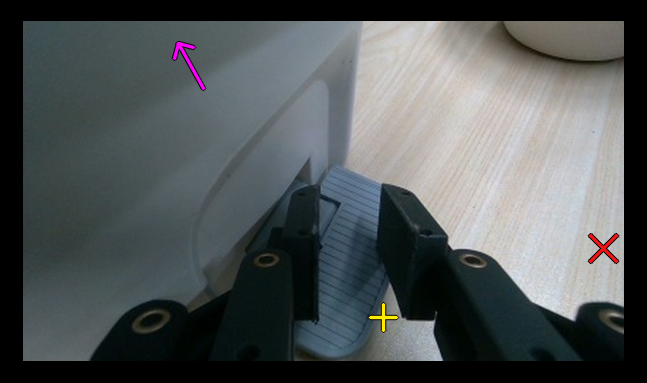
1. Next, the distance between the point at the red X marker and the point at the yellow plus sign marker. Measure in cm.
About 9.3 centimetres
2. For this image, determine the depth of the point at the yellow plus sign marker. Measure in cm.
About 10.0 centimetres
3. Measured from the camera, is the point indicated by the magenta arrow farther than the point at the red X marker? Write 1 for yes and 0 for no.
0
